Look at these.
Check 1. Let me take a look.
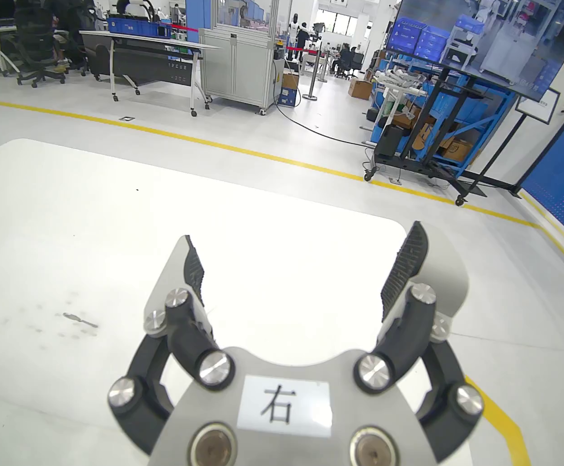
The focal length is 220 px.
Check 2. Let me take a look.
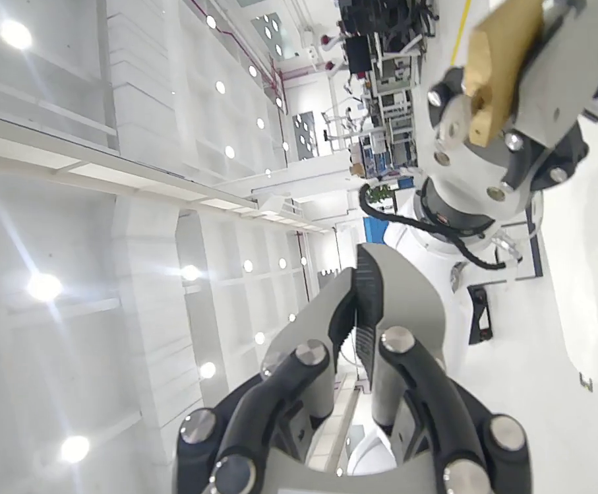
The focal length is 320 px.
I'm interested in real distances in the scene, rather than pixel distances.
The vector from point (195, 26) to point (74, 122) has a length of 3.01 m.
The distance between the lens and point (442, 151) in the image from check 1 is 2.43 m.
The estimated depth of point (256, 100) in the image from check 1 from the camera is 3.00 m.
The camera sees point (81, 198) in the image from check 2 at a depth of 3.35 m.
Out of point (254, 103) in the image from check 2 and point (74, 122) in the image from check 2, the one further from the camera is point (254, 103) in the image from check 2.
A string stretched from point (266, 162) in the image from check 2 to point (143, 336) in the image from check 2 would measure 4.39 m.
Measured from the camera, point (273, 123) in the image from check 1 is 2.90 m away.
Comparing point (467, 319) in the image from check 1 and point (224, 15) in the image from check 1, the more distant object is point (224, 15) in the image from check 1.
